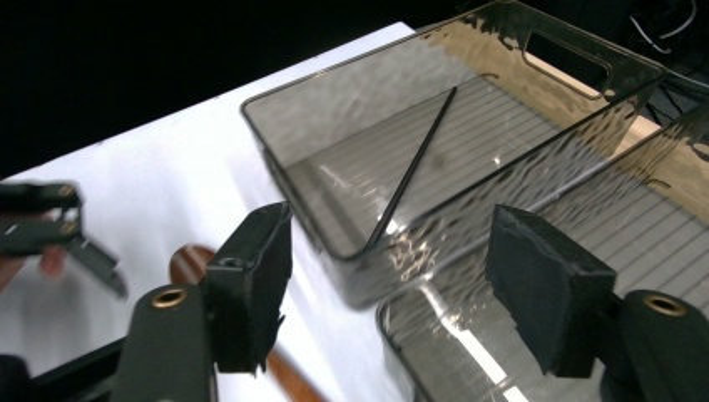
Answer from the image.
Depth comparison of pixel (607, 175) and the chopstick at (415, 166): the farther is the chopstick at (415, 166).
The direct distance between pixel (607, 175) and the chopstick at (415, 166) works out to 139 mm.
The image puts pixel (106, 290) at a depth of 271 mm.
The scene depth at pixel (495, 319) is 229 mm.
The z-distance from the camera to pixel (577, 166) is 274 mm.
The actual distance between pixel (440, 99) and pixel (495, 319) is close to 219 mm.
